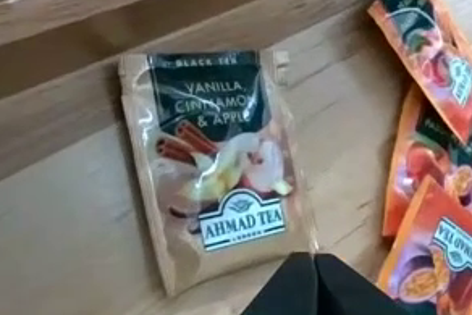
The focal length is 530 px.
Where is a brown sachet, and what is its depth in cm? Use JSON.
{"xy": [206, 110], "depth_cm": 17.8}
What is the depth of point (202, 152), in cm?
17.6
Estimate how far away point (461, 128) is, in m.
0.236
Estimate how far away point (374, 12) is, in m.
0.216
